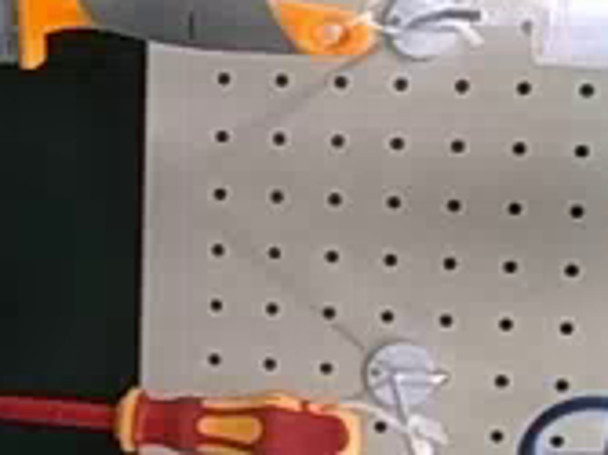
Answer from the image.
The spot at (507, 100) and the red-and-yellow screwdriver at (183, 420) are 21.3 cm apart.
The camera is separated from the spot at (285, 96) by 39.1 cm.
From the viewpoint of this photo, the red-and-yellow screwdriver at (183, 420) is 32.8 cm away.
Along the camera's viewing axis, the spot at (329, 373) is 41.5 cm out.
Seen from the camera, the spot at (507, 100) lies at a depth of 38.9 cm.
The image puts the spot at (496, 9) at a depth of 38.0 cm.
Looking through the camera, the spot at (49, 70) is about 40.5 cm away.
